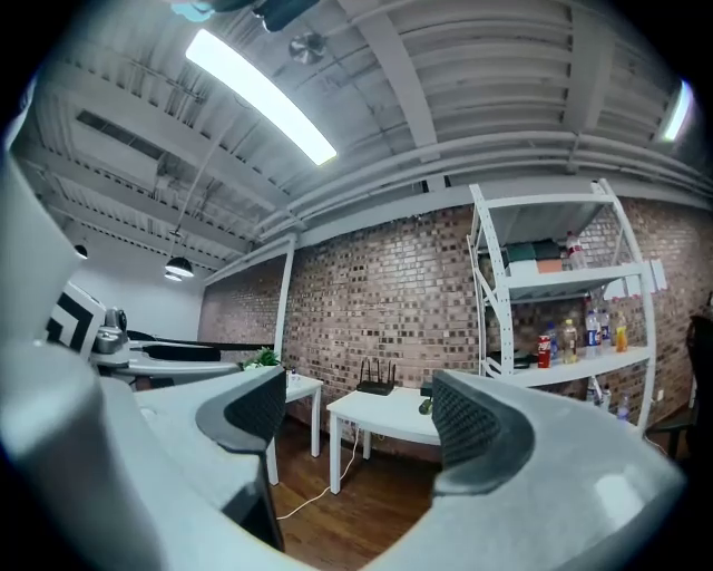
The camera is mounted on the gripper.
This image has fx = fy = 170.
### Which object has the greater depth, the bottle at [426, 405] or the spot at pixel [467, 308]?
The spot at pixel [467, 308].

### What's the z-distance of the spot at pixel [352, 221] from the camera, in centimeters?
About 197.9 centimeters.

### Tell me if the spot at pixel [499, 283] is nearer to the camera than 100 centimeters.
Yes.

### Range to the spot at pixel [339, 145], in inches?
About 55.6 inches.

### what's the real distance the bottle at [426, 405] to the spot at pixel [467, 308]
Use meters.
About 0.781 meters.

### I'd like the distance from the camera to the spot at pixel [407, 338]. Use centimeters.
About 134.4 centimeters.

